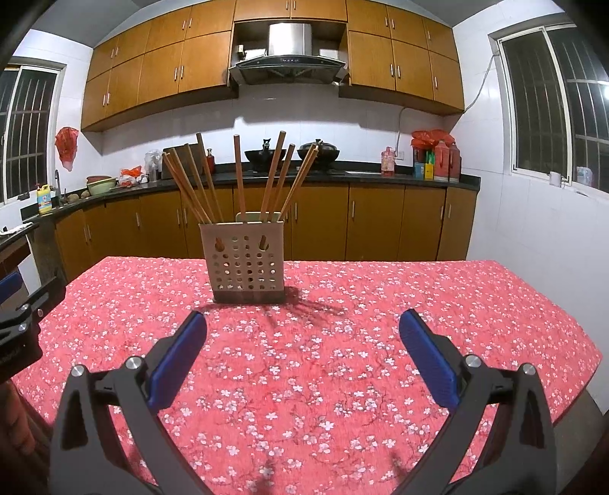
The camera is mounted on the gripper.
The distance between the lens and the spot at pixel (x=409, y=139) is 1.89m.
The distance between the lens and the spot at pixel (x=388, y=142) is 1.90m.
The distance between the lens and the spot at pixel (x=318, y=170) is 1.67m.
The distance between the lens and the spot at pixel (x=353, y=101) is 1.76m.
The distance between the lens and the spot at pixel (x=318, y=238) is 1.59m.
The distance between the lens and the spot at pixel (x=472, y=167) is 1.55m.
